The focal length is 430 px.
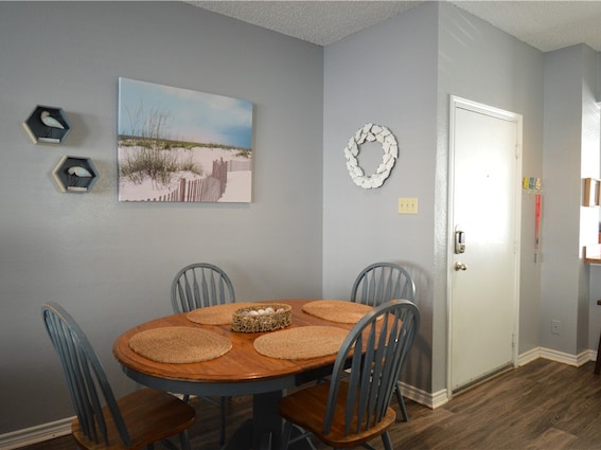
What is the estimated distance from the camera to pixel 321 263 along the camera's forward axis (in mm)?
3620

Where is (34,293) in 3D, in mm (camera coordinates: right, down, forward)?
(-1427, 370, 2282)

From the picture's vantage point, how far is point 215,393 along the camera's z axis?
1.50 meters

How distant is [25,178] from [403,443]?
96.8 inches

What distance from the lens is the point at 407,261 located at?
2.95m

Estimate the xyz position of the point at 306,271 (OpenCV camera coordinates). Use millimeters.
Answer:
(50, 379, 3520)

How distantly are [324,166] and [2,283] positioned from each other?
2354 millimetres

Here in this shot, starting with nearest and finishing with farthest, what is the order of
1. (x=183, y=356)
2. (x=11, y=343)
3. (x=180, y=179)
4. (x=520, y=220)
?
(x=183, y=356) → (x=11, y=343) → (x=180, y=179) → (x=520, y=220)

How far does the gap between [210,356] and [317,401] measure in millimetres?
533

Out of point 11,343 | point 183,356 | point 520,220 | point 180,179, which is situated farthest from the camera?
point 520,220

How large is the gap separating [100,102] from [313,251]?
191 centimetres

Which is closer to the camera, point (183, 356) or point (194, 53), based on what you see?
point (183, 356)

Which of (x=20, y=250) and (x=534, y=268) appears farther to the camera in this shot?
(x=534, y=268)

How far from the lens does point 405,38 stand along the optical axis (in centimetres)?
294

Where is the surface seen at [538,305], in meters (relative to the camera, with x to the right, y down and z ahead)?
(2.04, 0.69, 3.77)

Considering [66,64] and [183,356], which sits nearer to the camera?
[183,356]

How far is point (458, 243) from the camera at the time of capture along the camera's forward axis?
2.95 metres

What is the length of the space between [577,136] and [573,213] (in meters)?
0.62

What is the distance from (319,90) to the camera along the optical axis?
11.7 ft

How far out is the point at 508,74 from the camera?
3336 millimetres

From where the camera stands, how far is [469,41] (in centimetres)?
298

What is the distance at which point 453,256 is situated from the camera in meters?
2.93

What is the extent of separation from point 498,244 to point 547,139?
1129mm
